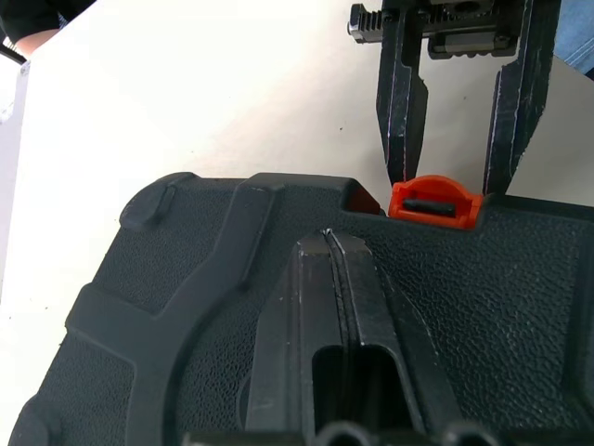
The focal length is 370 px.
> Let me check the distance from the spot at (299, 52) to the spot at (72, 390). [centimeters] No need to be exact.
23 centimeters
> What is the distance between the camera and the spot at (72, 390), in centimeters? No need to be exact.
13 centimeters
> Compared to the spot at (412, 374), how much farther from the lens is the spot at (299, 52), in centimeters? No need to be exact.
19 centimeters
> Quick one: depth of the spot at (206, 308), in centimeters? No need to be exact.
12 centimeters
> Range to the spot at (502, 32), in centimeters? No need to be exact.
13 centimeters
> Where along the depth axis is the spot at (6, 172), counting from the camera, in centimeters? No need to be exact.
37 centimeters
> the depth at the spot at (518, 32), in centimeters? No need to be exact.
13 centimeters
